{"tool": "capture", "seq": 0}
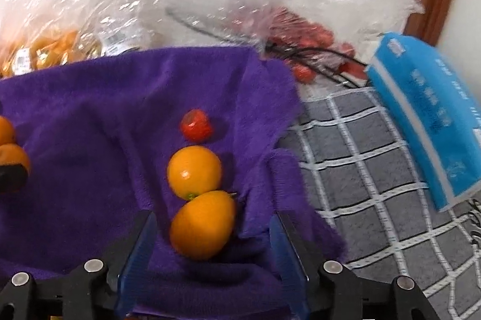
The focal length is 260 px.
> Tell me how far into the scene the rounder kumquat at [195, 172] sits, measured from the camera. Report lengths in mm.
151
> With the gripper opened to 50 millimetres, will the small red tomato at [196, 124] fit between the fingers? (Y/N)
Y.
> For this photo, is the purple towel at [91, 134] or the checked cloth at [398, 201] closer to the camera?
checked cloth
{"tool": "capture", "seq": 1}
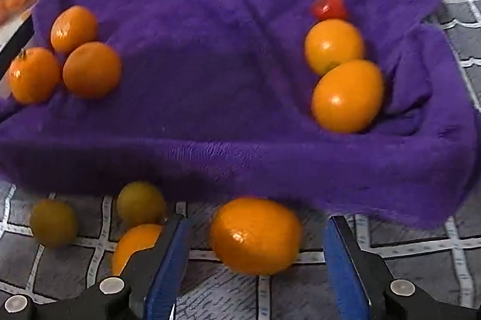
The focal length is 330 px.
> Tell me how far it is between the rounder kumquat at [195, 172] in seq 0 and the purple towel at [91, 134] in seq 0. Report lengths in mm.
111
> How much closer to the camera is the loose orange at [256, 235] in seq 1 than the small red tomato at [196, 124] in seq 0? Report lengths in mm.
66
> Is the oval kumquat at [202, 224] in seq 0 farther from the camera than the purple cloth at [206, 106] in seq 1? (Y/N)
N.
